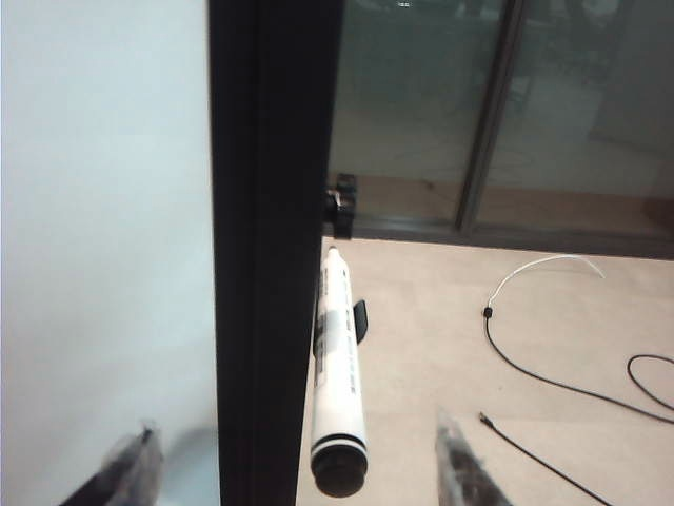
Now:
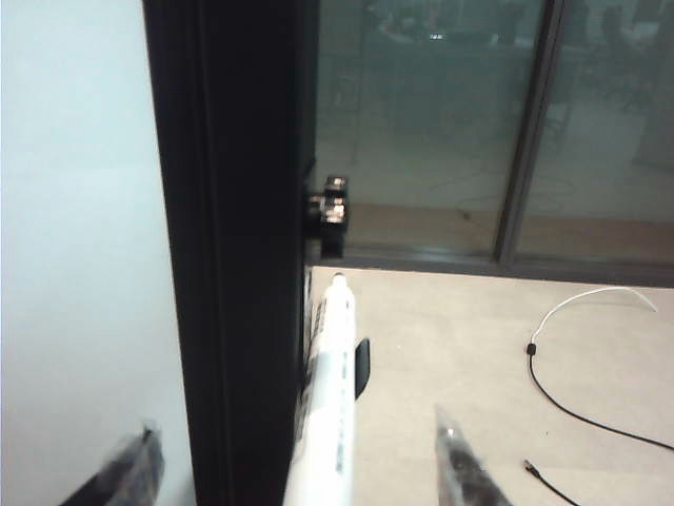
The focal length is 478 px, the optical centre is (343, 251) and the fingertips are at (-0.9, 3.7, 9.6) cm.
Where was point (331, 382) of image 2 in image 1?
[340, 332]
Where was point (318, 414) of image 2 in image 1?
[333, 355]
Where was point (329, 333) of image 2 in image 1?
[332, 296]
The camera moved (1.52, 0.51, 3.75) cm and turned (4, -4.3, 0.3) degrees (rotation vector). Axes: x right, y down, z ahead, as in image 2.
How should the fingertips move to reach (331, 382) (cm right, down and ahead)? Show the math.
Same point in image 1: (340, 332)
Lens distortion: small
With the camera's turn undone = (340, 332) rotated by (-4, 4.3, -0.3) degrees = (377, 367)
Parallax in x = 377 - 331 = 46 px
Pixels from centre = 377 - 343 = 34 px
Depth = (focal length * move right - pixels from centre * move ahead) / parallax = (478 * 1.52 - 34 * 3.75) / 46 = (726.56 - 127.5) / 46 = 599.06 / 46 = 13.0 cm
Right of the camera = (x - centre x) * depth / focal length = (331 - 343) * 13.0 / 478 = -0.3 cm
Down from the camera = (y - centre y) * depth / focal length = (382 - 251) * 13.0 / 478 = 3.6 cm
From the fingertips = (right, down, depth) - fingertips = (-0.3, 3.6, 13.0) - (-0.9, 3.7, 9.6) = (0.6, -0.1, 3.4) cm
Between the fingers? no
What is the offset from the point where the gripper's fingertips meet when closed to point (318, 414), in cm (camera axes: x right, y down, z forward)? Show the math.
Same point in image 1: (333, 355)
Lens distortion: small
With the camera's turn undone = (333, 355) rotated by (-4, 4.3, -0.3) degrees = (370, 391)
Parallax in x = 370 - 318 = 52 px
Pixels from centre = 370 - 343 = 27 px
Depth = (focal length * move right - pixels from centre * move ahead) / parallax = (478 * 1.52 - 27 * 3.75) / 52 = (726.56 - 101.25) / 52 = 625.31 / 52 = 12.0 cm
Right of the camera = (x - centre x) * depth / focal length = (318 - 343) * 12.0 / 478 = -0.6 cm
Down from the camera = (y - centre y) * depth / focal length = (414 - 251) * 12.0 / 478 = 4.1 cm
From the fingertips = (right, down, depth) - fingertips = (-0.6, 4.1, 12.0) - (-0.9, 3.7, 9.6) = (0.3, 0.4, 2.4) cm
Between the fingers? no
